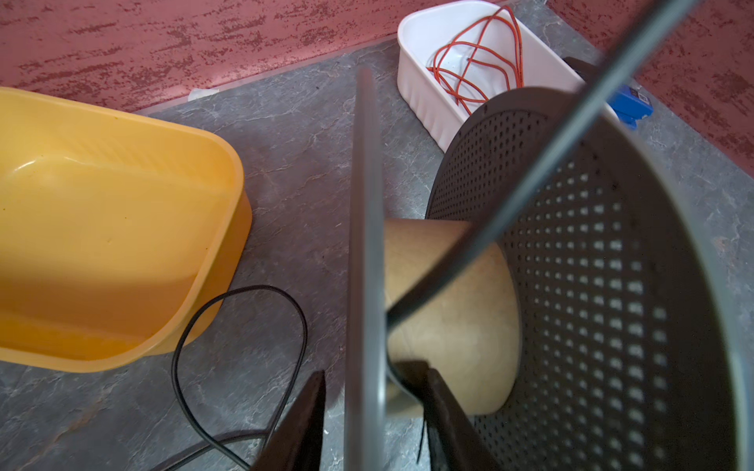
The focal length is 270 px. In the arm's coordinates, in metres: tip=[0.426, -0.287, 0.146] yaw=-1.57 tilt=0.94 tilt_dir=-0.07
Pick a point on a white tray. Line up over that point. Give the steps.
White tray: at (441, 61)
Going straight down, the gripper lands at: (371, 387)
Offset right in the image ≈ 0.105 m
Offset up in the image ≈ 0.349 m
Image right, in the arm's axes = (cos(yaw), sin(yaw)) = (cos(-1.57), sin(-1.57)) = (0.001, -1.000)
Image up, in the arm's axes = (-sin(yaw), cos(yaw)) = (1.000, 0.001)
Move = offset right * image right + offset up * image up = 0.105 * (0.001, -1.000) + 0.349 * (1.000, 0.001) = (0.349, -0.105) m
Goal = tip + move = (0.426, -0.287) + (0.349, -0.105) = (0.775, -0.392) m
Distance to move = sqrt(0.349^2 + (-0.105)^2) = 0.364 m
Lined up to begin with (within 0.02 m)? 0.364 >= 0.02, so no
